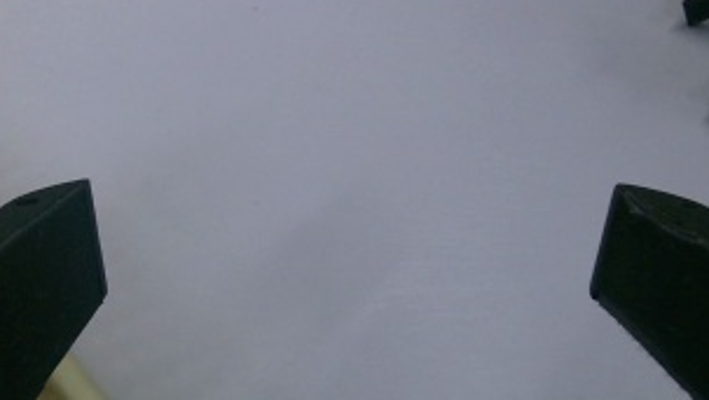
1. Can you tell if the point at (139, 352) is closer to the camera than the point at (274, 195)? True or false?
True
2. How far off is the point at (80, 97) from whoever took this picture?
Approximately 274 mm
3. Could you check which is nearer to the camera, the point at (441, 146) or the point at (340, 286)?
The point at (340, 286)
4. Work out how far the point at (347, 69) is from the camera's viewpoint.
Approximately 304 mm
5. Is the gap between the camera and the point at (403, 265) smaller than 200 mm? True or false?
False
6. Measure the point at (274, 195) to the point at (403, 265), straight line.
Approximately 72 mm
